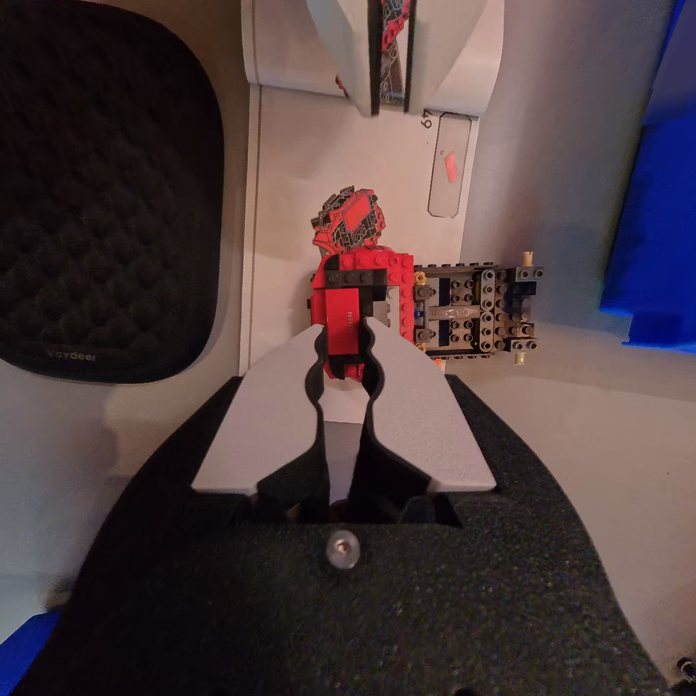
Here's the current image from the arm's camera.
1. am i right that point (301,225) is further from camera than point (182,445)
yes
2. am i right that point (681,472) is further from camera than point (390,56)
yes
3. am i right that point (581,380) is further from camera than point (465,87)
yes
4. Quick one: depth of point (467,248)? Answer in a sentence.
Point (467,248) has a depth from the camera of 18 cm.
